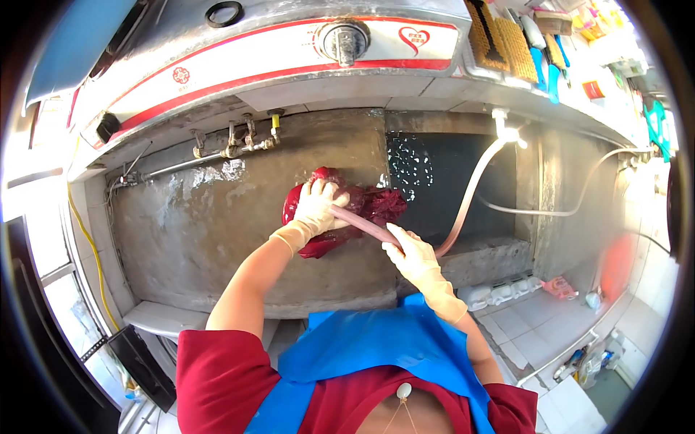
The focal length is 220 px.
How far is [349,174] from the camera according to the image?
600mm

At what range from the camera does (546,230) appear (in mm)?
590

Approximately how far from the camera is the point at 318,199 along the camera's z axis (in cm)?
50.7

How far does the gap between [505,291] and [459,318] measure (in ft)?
4.28

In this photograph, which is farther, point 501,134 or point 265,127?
point 265,127

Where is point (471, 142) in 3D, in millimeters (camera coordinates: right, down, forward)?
(452, -236, 684)

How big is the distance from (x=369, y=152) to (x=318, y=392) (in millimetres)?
543

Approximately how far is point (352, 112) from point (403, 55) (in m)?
0.35

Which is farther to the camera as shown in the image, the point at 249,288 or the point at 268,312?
the point at 268,312

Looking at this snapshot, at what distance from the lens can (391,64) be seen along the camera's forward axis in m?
0.22

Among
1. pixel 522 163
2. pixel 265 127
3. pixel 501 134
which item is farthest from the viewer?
pixel 522 163

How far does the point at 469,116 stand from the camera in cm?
60.4

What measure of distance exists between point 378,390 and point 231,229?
59.0 cm

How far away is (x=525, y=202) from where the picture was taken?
2.306ft

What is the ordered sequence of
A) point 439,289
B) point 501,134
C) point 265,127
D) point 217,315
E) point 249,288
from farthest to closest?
1. point 265,127
2. point 501,134
3. point 439,289
4. point 249,288
5. point 217,315

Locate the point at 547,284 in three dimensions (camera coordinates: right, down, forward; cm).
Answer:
(149.9, 56.8, 105.8)

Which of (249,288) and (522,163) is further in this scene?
(522,163)

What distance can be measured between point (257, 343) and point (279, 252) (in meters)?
0.20

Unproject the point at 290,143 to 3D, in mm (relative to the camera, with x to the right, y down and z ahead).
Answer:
(-149, -173, 572)

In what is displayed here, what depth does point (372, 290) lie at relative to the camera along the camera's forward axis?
2.235 feet

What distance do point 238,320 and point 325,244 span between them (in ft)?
1.14

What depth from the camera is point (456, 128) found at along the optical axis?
61.8cm

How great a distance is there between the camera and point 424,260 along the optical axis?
0.38 m
